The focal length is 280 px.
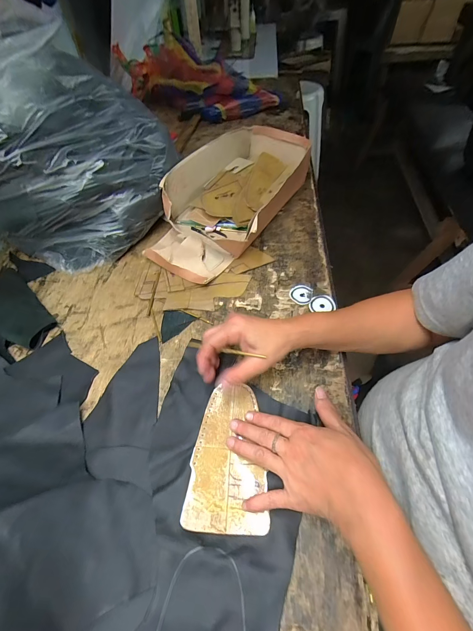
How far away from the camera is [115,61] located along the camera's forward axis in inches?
32.76

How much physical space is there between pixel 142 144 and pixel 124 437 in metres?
0.44

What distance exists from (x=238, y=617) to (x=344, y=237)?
5.488ft

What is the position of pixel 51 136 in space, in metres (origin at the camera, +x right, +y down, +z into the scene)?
(-0.248, -0.241, 0.373)

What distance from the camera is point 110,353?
15.54 inches

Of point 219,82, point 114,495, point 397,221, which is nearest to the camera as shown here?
point 114,495

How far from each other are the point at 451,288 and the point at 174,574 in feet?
1.20

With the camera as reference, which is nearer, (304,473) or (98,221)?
(304,473)

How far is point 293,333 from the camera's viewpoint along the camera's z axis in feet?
1.04

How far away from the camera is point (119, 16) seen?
92.3 cm

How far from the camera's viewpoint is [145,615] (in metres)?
0.23

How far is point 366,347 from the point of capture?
354mm

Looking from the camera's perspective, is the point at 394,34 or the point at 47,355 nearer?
the point at 47,355

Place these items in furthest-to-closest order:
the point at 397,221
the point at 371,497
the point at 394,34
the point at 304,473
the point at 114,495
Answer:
the point at 394,34 > the point at 397,221 > the point at 114,495 > the point at 304,473 > the point at 371,497

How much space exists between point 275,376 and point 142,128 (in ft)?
1.48

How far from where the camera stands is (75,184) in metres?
0.41

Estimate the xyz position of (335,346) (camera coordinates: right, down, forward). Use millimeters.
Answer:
(125, 39, 349)

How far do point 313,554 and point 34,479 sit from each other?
0.28m

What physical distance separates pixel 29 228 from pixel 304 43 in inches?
90.80

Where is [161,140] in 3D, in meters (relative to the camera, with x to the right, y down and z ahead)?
(-0.130, -0.303, 0.481)

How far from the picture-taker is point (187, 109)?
840 millimetres

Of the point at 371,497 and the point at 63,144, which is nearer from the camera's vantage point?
the point at 371,497

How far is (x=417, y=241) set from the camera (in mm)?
1583
